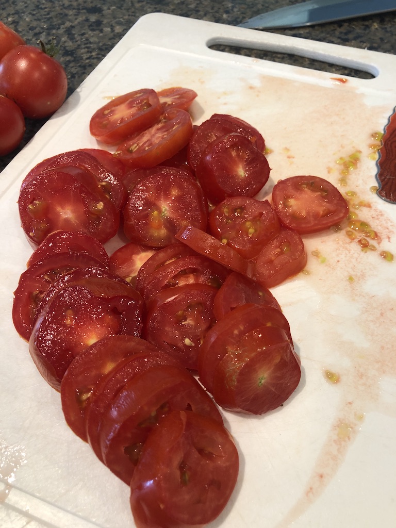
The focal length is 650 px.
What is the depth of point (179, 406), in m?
0.277
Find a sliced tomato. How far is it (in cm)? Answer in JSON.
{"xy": [147, 413], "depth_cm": 26.6}
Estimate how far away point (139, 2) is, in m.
0.524
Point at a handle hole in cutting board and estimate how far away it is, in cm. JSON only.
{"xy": [293, 61], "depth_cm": 45.0}
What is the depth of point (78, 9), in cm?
51.7
